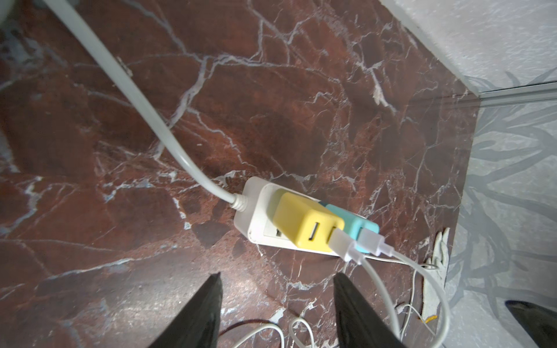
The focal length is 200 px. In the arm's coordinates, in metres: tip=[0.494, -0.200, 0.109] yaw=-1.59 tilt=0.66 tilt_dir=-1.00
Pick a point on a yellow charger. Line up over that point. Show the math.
Yellow charger: pixel (305, 223)
Going straight down, the gripper lands at: (220, 223)
Error right in the image ≈ 0.032 m
Error up in the image ≈ 0.017 m
Image right, in the arm's axes = (cos(yaw), sin(yaw)) = (cos(-1.59), sin(-1.59)) = (-0.019, -1.000)
Image up, in the arm's axes = (-sin(yaw), cos(yaw)) = (1.000, -0.019)
Move = error right × image right + error up × image up = 0.032 × (-0.019, -1.000) + 0.017 × (1.000, -0.019) = (0.016, -0.032) m
Target = tip + move = (0.494, -0.200) + (0.016, -0.032) = (0.510, -0.232) m
Distance to move = √(0.016² + (-0.032)²) = 0.036 m
Lined up already (within 0.02 m)? 0.036 ≥ 0.02, so no
